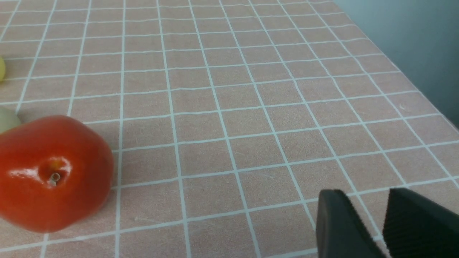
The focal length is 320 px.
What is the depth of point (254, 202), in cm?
24.7
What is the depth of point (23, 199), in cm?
17.8
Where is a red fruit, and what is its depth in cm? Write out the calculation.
Position in the image: (56, 157)
Opposite edges: (57, 115), (57, 230)
Apparent span = 230 - 115 = 115 px
True span ≈ 7.1 cm
Depth = focal length · true span / apparent span = 320 · 7.1 / 115 = 19.8 cm
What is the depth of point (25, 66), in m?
0.350
